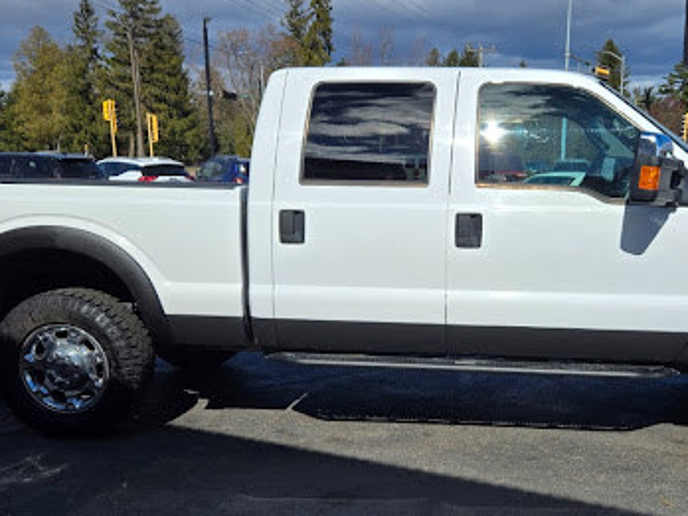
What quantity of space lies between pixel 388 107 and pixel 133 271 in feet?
5.59

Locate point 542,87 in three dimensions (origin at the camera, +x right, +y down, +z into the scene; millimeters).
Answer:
(1090, -929, 4619)

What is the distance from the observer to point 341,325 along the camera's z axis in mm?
4754

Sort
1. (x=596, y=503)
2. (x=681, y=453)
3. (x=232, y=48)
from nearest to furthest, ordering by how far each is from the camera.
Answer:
(x=596, y=503) → (x=681, y=453) → (x=232, y=48)

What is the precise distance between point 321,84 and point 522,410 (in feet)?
8.23

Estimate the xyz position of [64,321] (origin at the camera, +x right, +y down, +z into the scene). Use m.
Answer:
(-1.59, 0.37, 5.06)

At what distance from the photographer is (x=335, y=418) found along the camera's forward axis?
18.1 ft

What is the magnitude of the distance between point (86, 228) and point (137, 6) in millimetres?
75178

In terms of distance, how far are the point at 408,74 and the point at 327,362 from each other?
168cm

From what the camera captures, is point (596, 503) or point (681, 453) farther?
point (681, 453)

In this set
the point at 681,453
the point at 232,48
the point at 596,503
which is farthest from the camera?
the point at 232,48

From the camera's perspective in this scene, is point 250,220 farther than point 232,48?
No

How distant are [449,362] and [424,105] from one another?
56.1 inches

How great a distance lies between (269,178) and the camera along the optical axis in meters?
4.80

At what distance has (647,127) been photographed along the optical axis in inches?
178

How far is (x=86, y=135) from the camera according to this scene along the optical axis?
230 ft

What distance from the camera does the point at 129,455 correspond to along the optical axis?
485 centimetres

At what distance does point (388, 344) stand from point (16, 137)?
77.1m

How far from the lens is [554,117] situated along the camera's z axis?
4.60m

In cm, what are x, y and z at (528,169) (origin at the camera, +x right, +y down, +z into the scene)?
(100, -48, 455)

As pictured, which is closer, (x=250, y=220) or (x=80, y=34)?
(x=250, y=220)

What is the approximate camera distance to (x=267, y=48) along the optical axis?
73745 mm

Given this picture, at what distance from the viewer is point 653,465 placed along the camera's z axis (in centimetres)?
446
